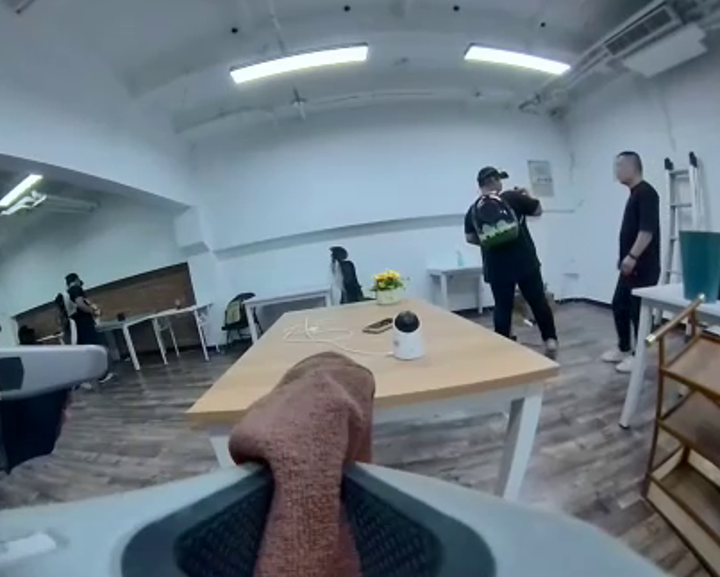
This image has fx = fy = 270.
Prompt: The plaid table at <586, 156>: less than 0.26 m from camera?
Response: Not found.

Prompt: Farther one, pixel <86, 483> or pixel <426, 124>?
Response: pixel <426, 124>

Prompt: Which is the closer of the two, the table at <456, 367> or pixel <479, 109>?
Response: table at <456, 367>

